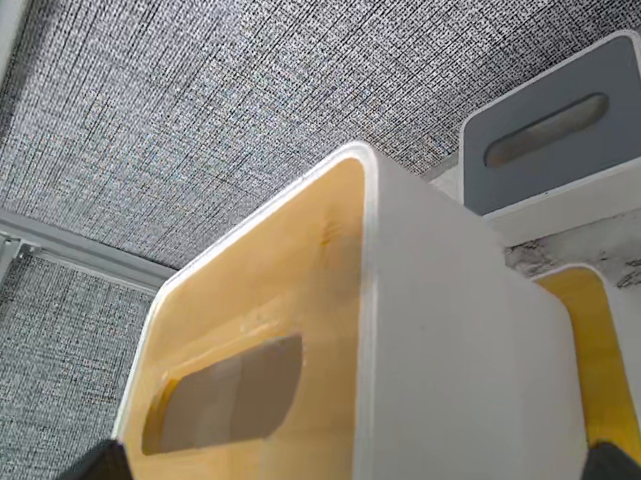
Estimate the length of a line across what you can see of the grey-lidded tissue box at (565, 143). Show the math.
Physical size ≈ 13.5 cm
Endpoints: (543, 72), (590, 222)
Apparent size = √((590 - 543)² + (222 - 72)²) = 157 px
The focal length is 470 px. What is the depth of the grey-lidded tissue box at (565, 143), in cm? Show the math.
Depth = focal length × physical size / apparent size = 470 × 13.5 / 157 = 40.4 cm
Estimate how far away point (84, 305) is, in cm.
79.0
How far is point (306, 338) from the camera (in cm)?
13.3
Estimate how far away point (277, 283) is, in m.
0.157
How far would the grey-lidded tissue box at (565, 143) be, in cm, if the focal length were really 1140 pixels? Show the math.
Depth = focal length × physical size / apparent size = 1140 × 13.5 / 157 = 98.0 cm
